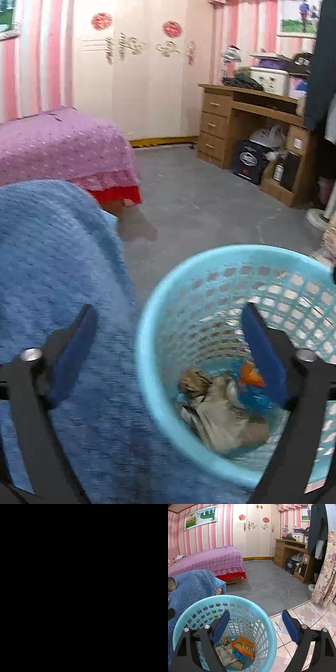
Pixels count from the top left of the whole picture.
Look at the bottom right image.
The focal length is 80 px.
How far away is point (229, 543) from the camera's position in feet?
8.06

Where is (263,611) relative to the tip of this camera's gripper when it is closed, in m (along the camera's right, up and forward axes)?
(0.019, -0.016, 0.048)

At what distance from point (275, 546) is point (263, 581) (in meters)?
1.20

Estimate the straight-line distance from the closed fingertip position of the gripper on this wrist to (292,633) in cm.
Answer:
7.1

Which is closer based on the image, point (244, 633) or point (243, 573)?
point (244, 633)

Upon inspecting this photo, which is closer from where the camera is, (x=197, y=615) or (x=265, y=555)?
(x=197, y=615)

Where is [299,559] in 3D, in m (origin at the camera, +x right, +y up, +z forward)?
(1.005, 0.623, 1.411)

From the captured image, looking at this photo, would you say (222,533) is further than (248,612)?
Yes

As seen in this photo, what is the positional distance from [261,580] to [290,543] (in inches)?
43.60

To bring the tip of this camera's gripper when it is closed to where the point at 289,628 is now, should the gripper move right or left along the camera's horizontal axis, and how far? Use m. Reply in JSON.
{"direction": "right", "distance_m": 0.038}

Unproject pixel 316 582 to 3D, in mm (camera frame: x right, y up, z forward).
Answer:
(1092, 91, 1017)

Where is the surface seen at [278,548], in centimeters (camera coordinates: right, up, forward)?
(65.1, 101.7, 176.8)

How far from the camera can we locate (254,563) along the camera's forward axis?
2.13 m

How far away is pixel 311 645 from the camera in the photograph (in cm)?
39.9

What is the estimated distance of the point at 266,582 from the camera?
4.207 ft

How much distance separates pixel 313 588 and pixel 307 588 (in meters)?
0.12

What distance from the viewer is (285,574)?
5.070ft

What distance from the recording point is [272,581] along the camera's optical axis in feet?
4.23

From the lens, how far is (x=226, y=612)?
0.10 metres

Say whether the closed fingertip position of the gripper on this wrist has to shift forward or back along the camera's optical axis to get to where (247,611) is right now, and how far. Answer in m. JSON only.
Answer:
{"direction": "forward", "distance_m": 0.087}

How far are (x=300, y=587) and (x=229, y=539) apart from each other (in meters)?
2.65

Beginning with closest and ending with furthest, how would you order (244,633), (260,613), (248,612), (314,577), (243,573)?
(260,613)
(248,612)
(244,633)
(243,573)
(314,577)

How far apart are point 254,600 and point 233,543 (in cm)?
184.1

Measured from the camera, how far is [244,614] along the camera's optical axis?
228mm

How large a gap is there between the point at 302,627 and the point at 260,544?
2.57m

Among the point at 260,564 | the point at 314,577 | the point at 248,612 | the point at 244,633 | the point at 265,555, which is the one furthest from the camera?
the point at 265,555

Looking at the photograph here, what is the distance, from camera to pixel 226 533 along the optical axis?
219.3 centimetres
